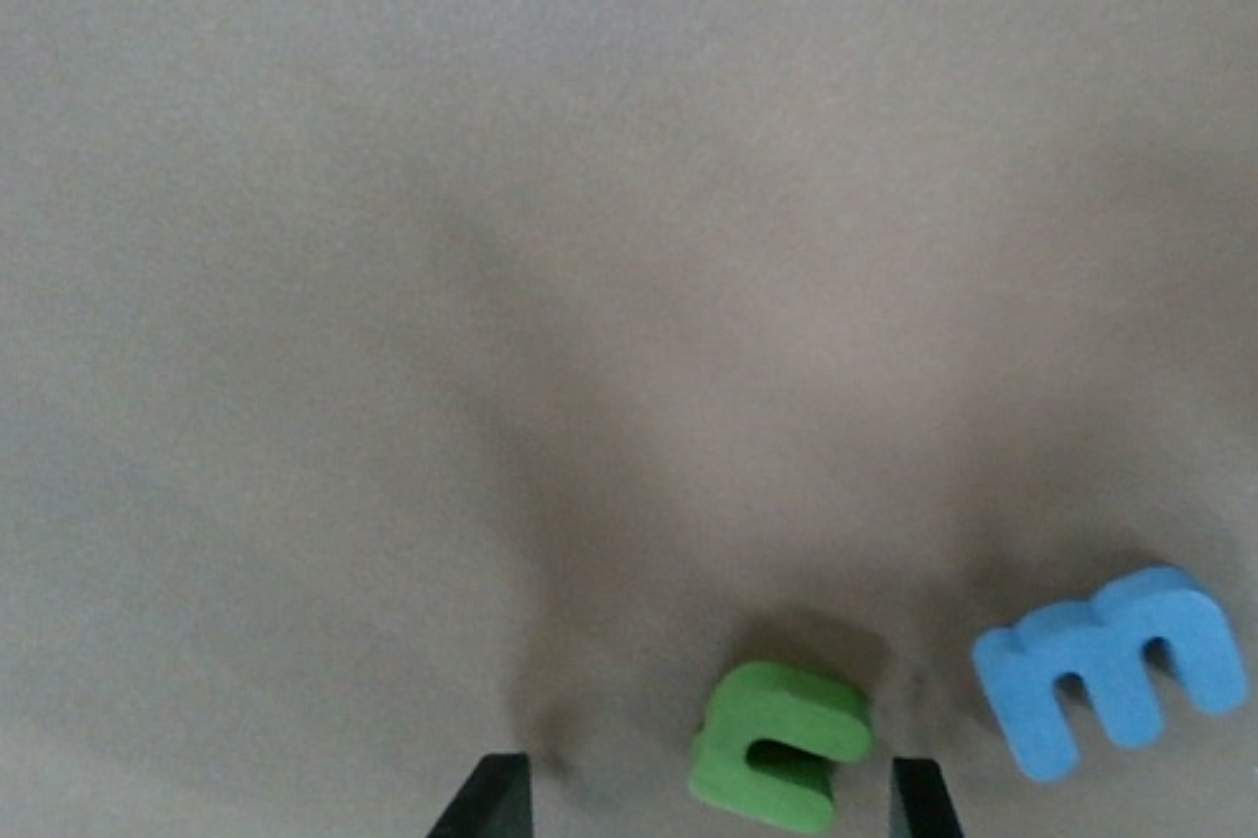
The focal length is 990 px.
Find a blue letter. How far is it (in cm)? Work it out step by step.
Location: (1114, 671)
Edges: (994, 714), (1227, 625)
Apparent span = √((1227 - 994)² + (714 - 625)²) = 249 px
Physical span ≈ 3.5 cm
Depth = focal length · physical span / apparent span = 990 · 3.5 / 249 = 13.9 cm
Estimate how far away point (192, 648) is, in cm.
14.9
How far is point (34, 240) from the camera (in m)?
0.13
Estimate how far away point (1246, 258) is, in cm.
13.0
